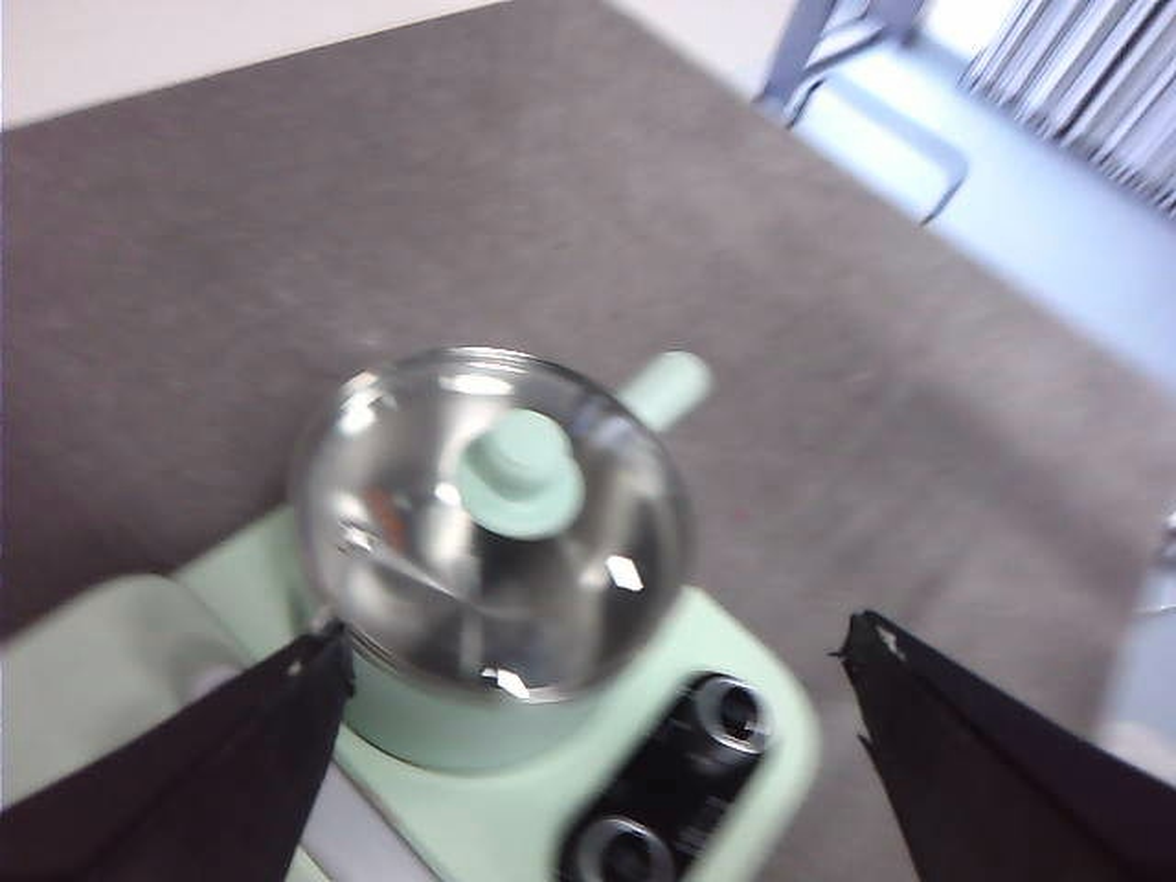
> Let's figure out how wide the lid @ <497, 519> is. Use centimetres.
15.8 centimetres, roughly.
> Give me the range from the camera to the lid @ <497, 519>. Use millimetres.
The lid @ <497, 519> sits about 304 millimetres away.
